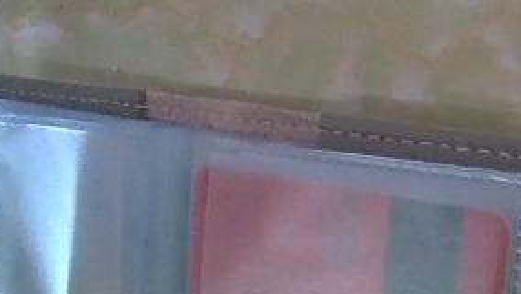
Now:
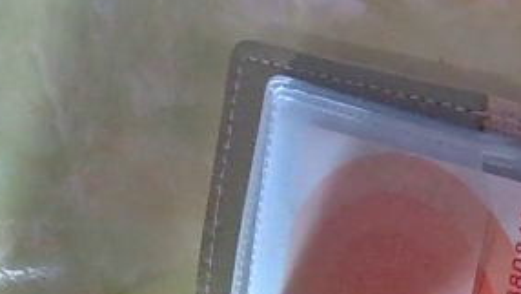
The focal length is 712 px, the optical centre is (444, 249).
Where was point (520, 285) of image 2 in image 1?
moved
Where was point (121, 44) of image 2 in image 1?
out of view
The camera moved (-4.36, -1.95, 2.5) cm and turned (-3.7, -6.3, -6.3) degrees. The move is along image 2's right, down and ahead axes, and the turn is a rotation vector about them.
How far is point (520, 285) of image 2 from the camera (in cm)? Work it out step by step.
Match in image 1: it moved, so can't triangulate
Estimated depth ≈ 10.0 cm
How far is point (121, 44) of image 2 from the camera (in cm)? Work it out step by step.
Match in image 1: out of view, so can't triangulate
Estimated depth ≈ 17.4 cm
